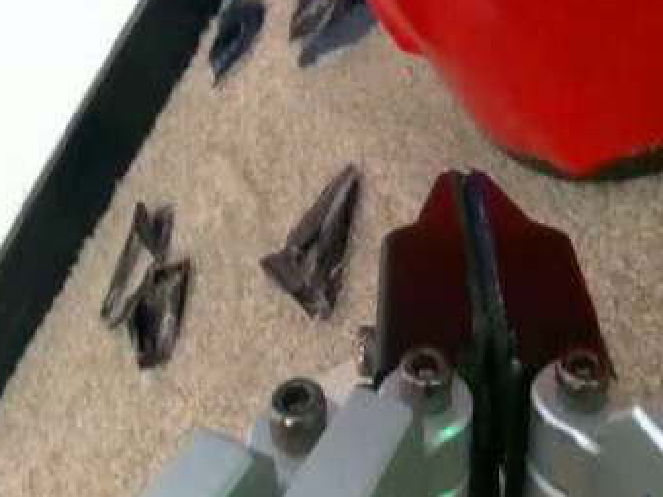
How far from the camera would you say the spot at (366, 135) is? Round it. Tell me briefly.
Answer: The camera is separated from the spot at (366, 135) by 0.33 meters.
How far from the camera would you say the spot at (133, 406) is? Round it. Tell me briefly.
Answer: The camera is separated from the spot at (133, 406) by 0.39 meters.
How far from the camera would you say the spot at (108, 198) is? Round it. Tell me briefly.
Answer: The camera is separated from the spot at (108, 198) by 0.49 meters.
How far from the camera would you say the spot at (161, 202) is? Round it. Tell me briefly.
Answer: The camera is separated from the spot at (161, 202) by 0.44 meters.
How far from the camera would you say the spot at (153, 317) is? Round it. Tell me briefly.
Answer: The camera is separated from the spot at (153, 317) by 0.40 meters.
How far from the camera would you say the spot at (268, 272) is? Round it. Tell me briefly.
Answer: The camera is separated from the spot at (268, 272) by 0.33 meters.
